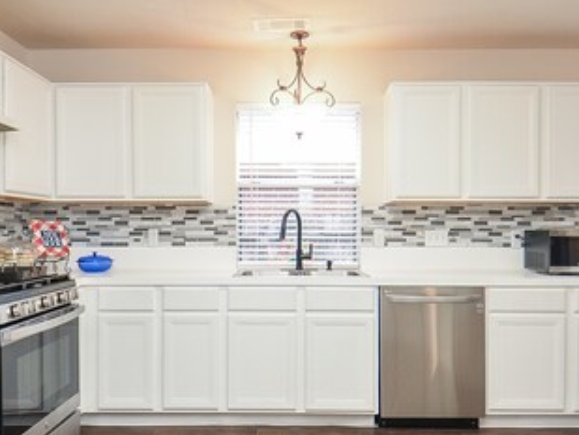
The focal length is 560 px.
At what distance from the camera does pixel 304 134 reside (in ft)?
13.1

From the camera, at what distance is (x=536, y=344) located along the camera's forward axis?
3.34m

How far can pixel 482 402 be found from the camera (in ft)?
10.8

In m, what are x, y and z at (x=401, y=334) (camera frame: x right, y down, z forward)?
(0.67, 0.71, 3.32)

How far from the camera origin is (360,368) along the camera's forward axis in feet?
10.9

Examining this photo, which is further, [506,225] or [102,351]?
[506,225]

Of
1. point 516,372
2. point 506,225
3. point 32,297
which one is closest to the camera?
point 32,297

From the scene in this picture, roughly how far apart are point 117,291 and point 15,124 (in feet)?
3.65

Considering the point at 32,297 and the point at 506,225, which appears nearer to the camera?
the point at 32,297

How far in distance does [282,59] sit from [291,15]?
2.09 feet

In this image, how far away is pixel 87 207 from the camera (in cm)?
396

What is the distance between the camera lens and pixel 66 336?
2959 mm

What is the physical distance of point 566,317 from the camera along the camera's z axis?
11.0 feet

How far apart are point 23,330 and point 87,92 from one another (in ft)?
6.03

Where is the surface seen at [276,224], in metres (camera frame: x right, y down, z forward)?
(-0.09, 0.05, 4.00)

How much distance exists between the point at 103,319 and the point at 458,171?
2417 mm

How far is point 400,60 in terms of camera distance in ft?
13.1

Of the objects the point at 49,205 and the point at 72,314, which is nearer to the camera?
the point at 72,314

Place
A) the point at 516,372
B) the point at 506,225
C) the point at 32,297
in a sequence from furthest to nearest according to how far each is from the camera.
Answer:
the point at 506,225 → the point at 516,372 → the point at 32,297

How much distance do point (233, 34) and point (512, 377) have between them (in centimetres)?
277

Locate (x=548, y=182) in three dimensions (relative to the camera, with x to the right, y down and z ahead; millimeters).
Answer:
(1676, -218, 3629)

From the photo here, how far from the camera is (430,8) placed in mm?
3270

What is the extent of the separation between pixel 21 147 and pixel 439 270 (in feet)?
9.21
